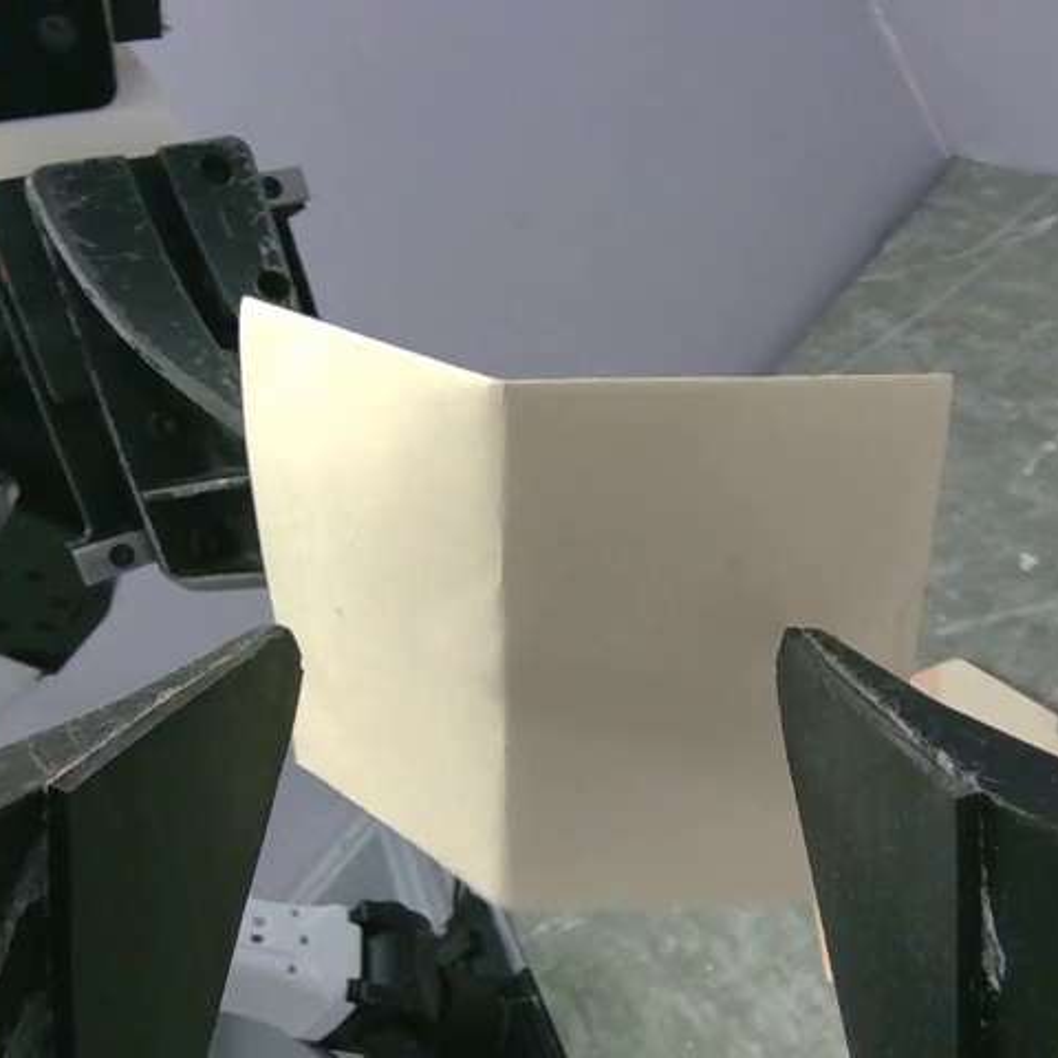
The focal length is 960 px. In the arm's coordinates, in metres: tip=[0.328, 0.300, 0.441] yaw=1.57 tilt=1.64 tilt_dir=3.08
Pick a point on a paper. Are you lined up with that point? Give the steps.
Paper: at (554, 545)
Spot straight below the gripper: (604, 690)
Error right in the image ≈ 0.009 m, ignoring height (the point only appears left of the landing spot because of the viewpoint)
Error up in the image ≈ 0.011 m
Image right, in the arm's axes = (cos(yaw), sin(yaw)) = (cos(1.57), sin(1.57)) = (0.001, 1.000)
Image up, in the arm's axes = (-sin(yaw), cos(yaw)) = (-1.000, 0.001)
Move = error right × image right + error up × image up = 0.009 × (0.001, 1.000) + 0.011 × (-1.000, 0.001) = (-0.011, 0.009) m
Target = tip + move = (0.328, 0.300) + (-0.011, 0.009) = (0.317, 0.309) m
Distance to move = √((-0.011)² + 0.009²) = 0.014 m
Lined up (within 0.02 m)? 0.014 < 0.02, so yes
